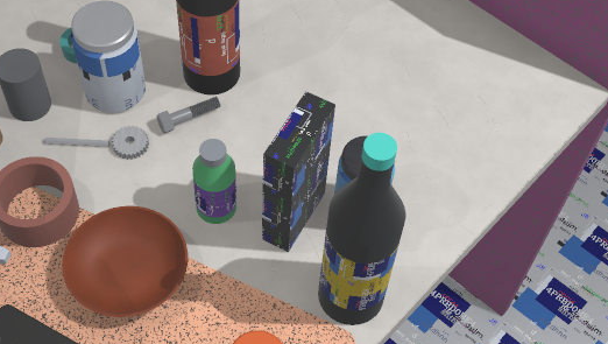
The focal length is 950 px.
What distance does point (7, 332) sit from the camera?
3.384 feet

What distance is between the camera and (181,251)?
1.08m

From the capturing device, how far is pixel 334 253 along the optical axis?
3.137ft

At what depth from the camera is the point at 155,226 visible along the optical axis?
1.11 metres

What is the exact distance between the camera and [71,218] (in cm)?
110.7

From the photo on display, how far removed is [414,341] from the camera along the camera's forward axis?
5.967ft

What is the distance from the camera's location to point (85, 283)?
1.07 meters

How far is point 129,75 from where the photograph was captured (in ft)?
3.82

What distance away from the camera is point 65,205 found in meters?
1.08
